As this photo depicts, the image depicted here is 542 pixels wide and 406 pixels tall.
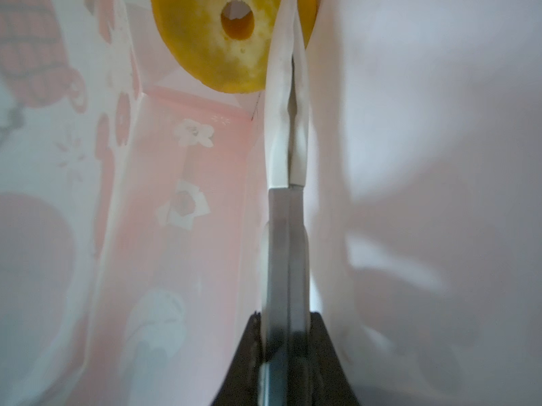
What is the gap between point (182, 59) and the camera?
134 millimetres

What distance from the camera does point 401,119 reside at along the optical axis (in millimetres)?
72

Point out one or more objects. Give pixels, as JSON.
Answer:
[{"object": "paper bag", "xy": [188, 158]}]

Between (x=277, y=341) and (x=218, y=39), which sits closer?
(x=277, y=341)

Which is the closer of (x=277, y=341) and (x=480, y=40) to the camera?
(x=480, y=40)

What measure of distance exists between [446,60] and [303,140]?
4.6 centimetres

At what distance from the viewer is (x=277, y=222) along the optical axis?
83 millimetres

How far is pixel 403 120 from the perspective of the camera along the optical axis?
0.072 m

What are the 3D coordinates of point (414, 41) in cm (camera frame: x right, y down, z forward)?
(4.4, -4.6, 6.6)

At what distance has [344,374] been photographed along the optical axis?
0.059 meters

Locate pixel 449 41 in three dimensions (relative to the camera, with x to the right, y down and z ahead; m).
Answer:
(0.049, -0.042, 0.059)

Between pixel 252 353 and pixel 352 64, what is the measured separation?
10.5 centimetres

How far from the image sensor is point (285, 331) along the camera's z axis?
7.5cm

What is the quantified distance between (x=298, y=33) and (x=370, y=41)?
2.7 centimetres

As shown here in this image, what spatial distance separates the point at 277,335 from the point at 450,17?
100 mm

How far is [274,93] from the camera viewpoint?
8.4cm

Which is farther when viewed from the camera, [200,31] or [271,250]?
[200,31]

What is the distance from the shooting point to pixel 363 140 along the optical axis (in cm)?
8.7
